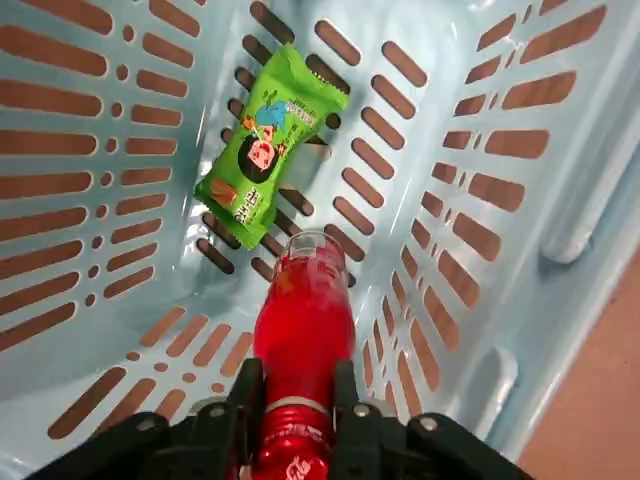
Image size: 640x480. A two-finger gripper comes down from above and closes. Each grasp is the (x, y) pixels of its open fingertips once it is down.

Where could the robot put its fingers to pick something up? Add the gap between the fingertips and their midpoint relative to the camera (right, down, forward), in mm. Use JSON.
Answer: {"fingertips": [[235, 112], [326, 154]], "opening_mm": 70, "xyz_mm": [-28, -75, 269]}

